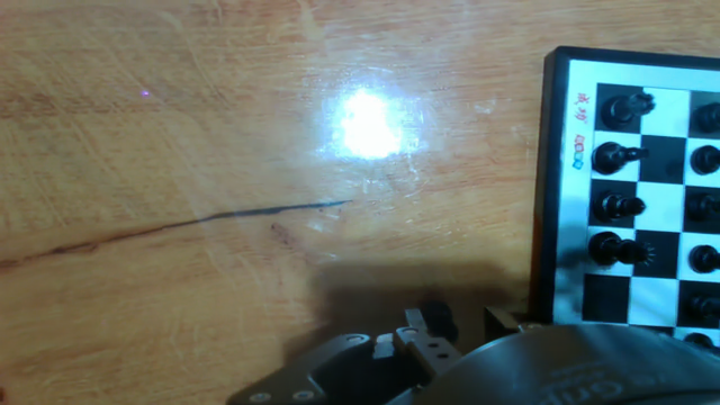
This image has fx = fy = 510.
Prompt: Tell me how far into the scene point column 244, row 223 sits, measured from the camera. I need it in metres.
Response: I'd say 0.252 metres.

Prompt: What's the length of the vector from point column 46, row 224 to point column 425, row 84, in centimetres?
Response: I get 19.9 centimetres.

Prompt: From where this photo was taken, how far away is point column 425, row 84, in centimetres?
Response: 25.5 centimetres.

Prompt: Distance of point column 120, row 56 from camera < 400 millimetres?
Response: Yes.

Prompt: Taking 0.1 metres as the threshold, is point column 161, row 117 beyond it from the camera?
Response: Yes.

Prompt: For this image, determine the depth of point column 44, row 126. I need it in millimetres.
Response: Point column 44, row 126 sits about 250 millimetres away.

